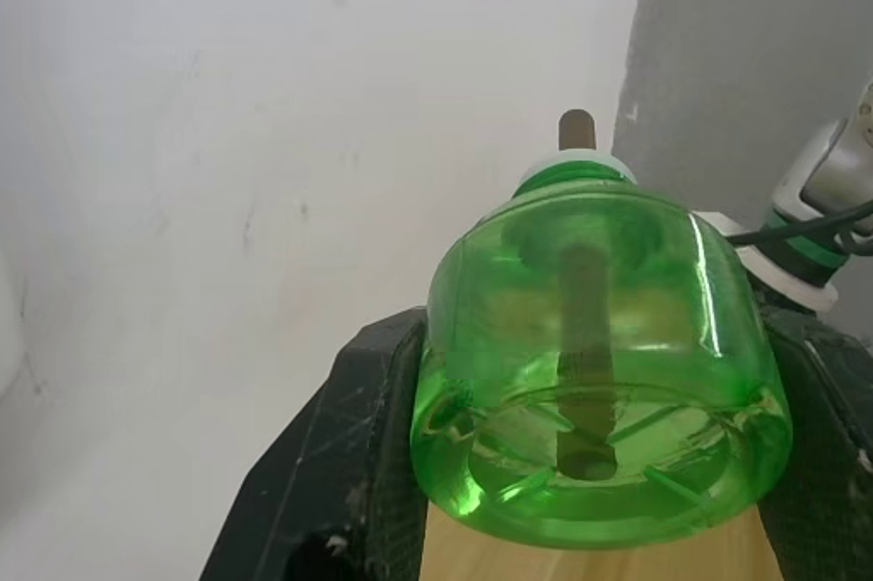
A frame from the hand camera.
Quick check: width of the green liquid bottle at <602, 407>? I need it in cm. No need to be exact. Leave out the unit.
4
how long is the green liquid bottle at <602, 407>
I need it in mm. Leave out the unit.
56
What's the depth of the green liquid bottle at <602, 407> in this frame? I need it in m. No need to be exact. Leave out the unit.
0.07
